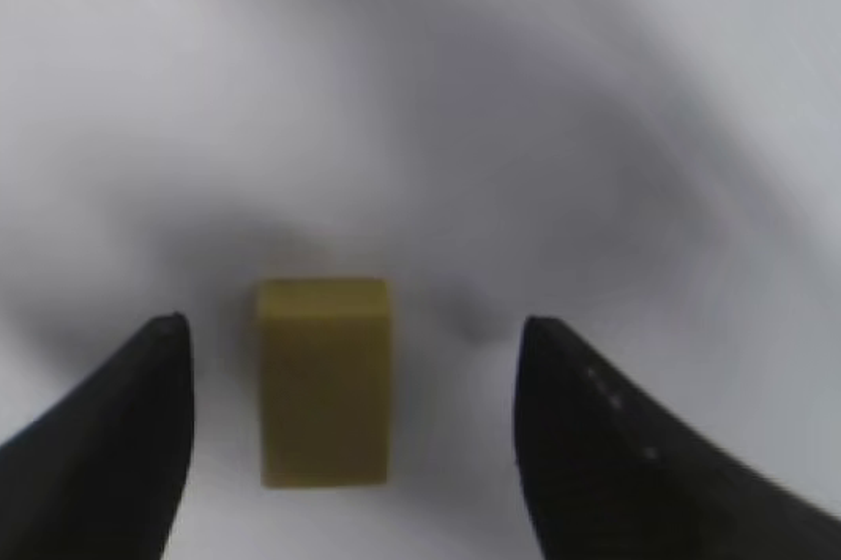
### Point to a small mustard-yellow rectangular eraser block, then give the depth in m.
<324, 404>, 0.12 meters

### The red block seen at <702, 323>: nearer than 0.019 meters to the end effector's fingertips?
No red block in view, so I can't say.

